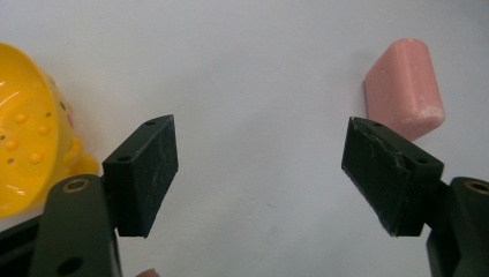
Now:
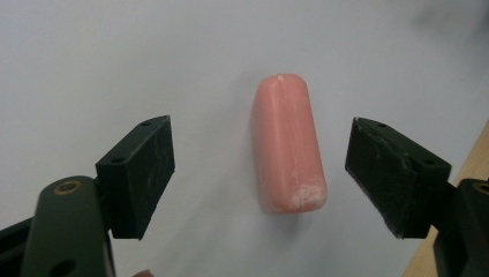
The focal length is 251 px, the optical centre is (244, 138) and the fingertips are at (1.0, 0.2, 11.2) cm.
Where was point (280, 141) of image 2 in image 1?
[410, 77]
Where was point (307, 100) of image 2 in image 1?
[428, 57]
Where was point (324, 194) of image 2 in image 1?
[443, 114]
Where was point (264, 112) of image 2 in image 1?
[394, 62]
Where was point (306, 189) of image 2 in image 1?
[431, 108]
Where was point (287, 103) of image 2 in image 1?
[415, 56]
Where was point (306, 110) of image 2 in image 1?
[428, 62]
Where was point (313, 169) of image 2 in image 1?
[435, 97]
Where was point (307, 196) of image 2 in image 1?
[432, 113]
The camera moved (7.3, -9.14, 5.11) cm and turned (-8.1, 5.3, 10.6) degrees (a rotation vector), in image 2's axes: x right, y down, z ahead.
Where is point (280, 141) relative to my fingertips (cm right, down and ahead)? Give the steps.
Same point in image 1: (410, 77)
Lens distortion: small
With the camera's turn undone = (410, 77) rotated by (8.1, -5.3, -10.6) degrees = (369, 14)
Parallax in y = 14 - 141 = -127 px
Pixels from centre = 14 - 138 = -124 px
Depth = (focal length * move down - pixels from centre * move ahead) / parallax = (251 * (-9.14) - (-124) * 5.11) / (-127) = (-2294.14 - (-633.64)) / (-127) = -1660.5 / (-127) = 13.1 cm
Right of the camera = (x - centre x) * depth / focal length = (280 - 244) * 13.1 / 251 = 1.9 cm
Down from the camera = (y - centre y) * depth / focal length = (141 - 138) * 13.1 / 251 = 0.2 cm
Offset = (right, down, depth) - fingertips = (1.9, 0.2, 13.1) - (1.0, 0.2, 11.2) = (0.9, 0.0, 1.9) cm
Is that point where the fingertips would close? no
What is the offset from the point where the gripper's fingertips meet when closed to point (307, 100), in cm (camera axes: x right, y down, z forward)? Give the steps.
Same point in image 1: (428, 57)
Lens distortion: small
With the camera's turn undone = (428, 57) rotated by (8.1, -5.3, -10.6) degrees = (384, -9)
Parallax in y = -9 - 100 = -109 px
Pixels from centre = -9 - 138 = -147 px
Depth = (focal length * move down - pixels from centre * move ahead) / parallax = (251 * (-9.14) - (-147) * 5.11) / (-109) = (-2294.14 - (-751.17)) / (-109) = -1542.97 / (-109) = 14.2 cm
Right of the camera = (x - centre x) * depth / focal length = (307 - 244) * 14.2 / 251 = 3.6 cm
Down from the camera = (y - centre y) * depth / focal length = (100 - 138) * 14.2 / 251 = -2.1 cm
Offset = (right, down, depth) - fingertips = (3.6, -2.1, 14.2) - (1.0, 0.2, 11.2) = (2.6, -2.3, 3.0) cm
Is that point where the fingertips would close? no
